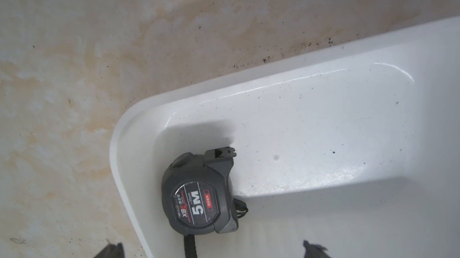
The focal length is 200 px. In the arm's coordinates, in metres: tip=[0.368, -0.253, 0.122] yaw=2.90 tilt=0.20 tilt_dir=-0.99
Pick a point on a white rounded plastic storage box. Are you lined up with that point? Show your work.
White rounded plastic storage box: pixel (351, 125)
Spot straight below the gripper: (217, 172)
Gap right in the image ≈ 0.108 m
Gap up in the image ≈ 0.034 m
Image right, in the arm's axes = (cos(yaw), sin(yaw)) = (cos(2.90), sin(2.90)) = (-0.971, 0.239)
Image up, in the arm's axes = (-sin(yaw), cos(yaw)) = (-0.239, -0.971)
Move = gap right × image right + gap up × image up = 0.108 × (-0.971, 0.239) + 0.034 × (-0.239, -0.971) = (-0.113, -0.007) m
Target = tip + move = (0.368, -0.253) + (-0.113, -0.007) = (0.255, -0.260) m
Length of the move = √((-0.113)² + (-0.007)²) = 0.113 m
Lined up (within 0.02 m)? 0.113 ≥ 0.02, so no
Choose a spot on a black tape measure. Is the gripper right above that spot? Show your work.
Black tape measure: pixel (201, 206)
Spot straight below the gripper: (217, 172)
Gap right in the image ≈ -0.013 m
Gap up in the image ≈ -0.028 m
Image right, in the arm's axes = (cos(yaw), sin(yaw)) = (cos(2.90), sin(2.90)) = (-0.971, 0.239)
Image up, in the arm's axes = (-sin(yaw), cos(yaw)) = (-0.239, -0.971)
Move = gap right × image right + gap up × image up = -0.013 × (-0.971, 0.239) + (-0.028) × (-0.239, -0.971) = (0.019, 0.024) m
Target = tip + move = (0.368, -0.253) + (0.019, 0.024) = (0.387, -0.229) m
Length of the move = √(0.019² + 0.024²) = 0.031 m
Lined up (within 0.02 m)? 0.031 ≥ 0.02, so no
